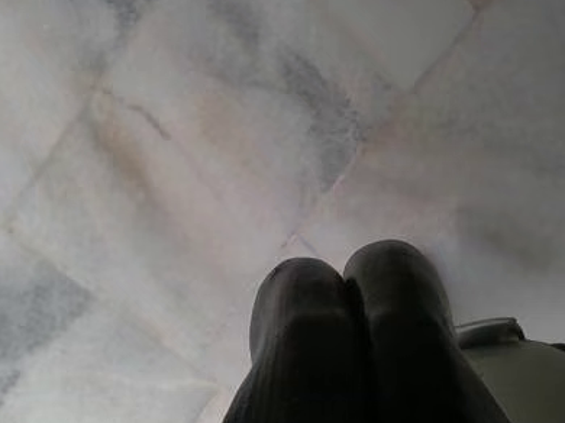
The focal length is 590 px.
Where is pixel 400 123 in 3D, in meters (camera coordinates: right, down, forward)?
(0.126, -0.092, 0.637)

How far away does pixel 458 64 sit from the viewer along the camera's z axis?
62.8cm

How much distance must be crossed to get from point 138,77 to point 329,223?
0.868 feet

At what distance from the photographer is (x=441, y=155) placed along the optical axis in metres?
0.630

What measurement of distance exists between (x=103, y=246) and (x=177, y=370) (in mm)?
164

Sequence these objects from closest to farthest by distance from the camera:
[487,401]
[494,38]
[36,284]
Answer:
1. [487,401]
2. [494,38]
3. [36,284]

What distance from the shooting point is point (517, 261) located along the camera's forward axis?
62.1cm

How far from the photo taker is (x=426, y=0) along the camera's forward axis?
63.2 cm

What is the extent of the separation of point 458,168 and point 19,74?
0.497 metres

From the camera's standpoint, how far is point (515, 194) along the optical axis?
0.620 meters

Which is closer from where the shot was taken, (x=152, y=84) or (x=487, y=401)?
(x=487, y=401)

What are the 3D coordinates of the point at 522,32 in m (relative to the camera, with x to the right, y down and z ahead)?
(0.247, -0.184, 0.618)

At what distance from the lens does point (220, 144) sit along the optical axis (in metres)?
0.661

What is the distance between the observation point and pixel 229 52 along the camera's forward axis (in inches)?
25.96

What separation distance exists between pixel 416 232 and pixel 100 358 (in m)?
0.388

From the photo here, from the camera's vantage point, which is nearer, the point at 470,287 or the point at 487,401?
the point at 487,401

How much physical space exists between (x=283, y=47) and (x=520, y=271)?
349 millimetres

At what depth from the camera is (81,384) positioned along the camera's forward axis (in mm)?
690

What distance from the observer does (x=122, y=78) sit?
0.673m

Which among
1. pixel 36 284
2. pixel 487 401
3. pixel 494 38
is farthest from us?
pixel 36 284

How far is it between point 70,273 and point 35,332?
0.278 feet

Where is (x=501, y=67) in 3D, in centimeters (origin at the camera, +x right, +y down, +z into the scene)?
(22.8, -14.9, 62.1)
